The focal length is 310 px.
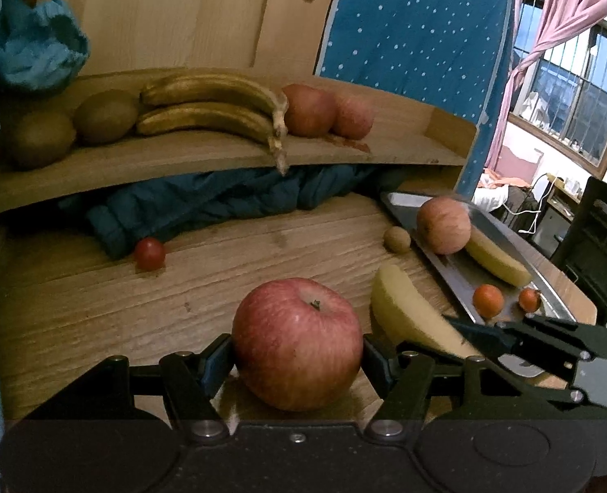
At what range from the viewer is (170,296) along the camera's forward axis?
0.661 ft

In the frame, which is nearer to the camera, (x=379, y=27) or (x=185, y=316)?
(x=185, y=316)

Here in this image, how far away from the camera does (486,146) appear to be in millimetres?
615

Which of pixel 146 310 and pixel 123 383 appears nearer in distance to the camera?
pixel 123 383

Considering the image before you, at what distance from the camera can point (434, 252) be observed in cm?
32.2

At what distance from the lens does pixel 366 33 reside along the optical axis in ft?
1.215

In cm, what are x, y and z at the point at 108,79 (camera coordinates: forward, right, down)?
(22.1, -18.7, -16.8)

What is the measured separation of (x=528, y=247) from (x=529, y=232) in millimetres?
1878

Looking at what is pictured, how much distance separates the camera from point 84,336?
6.06 inches

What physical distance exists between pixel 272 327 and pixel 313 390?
0.033 metres

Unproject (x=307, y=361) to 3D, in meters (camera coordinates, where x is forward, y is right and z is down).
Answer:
(0.120, 0.002, 0.047)

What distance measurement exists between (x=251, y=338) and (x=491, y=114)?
2.381 ft

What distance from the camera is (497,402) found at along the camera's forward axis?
60 mm

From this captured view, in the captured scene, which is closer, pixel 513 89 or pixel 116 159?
pixel 116 159

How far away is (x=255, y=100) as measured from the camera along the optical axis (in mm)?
280

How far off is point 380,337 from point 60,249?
27.5cm

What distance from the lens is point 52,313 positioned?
0.516 ft
